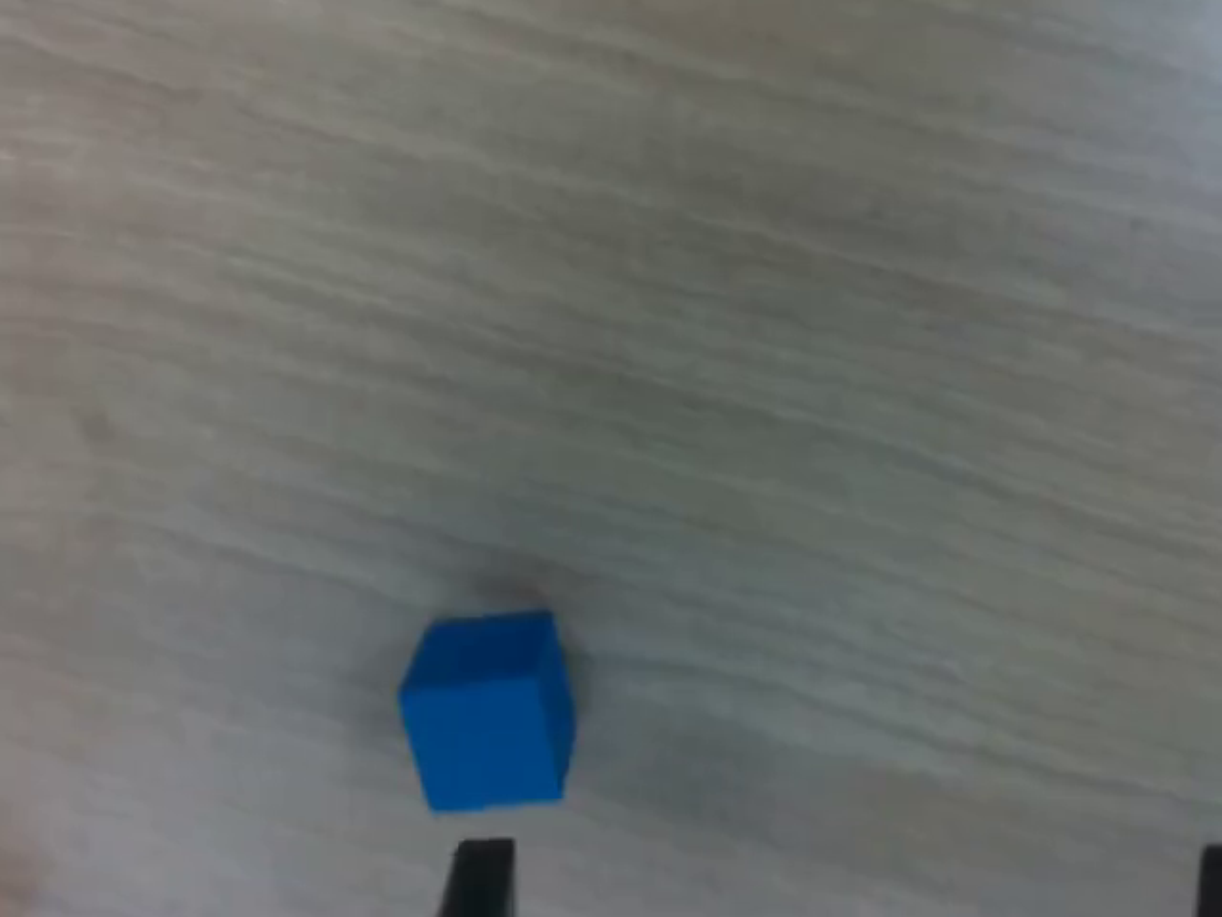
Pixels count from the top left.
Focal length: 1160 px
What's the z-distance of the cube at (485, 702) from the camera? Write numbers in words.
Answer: Twenty centimetres
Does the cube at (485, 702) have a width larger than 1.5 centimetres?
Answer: Yes
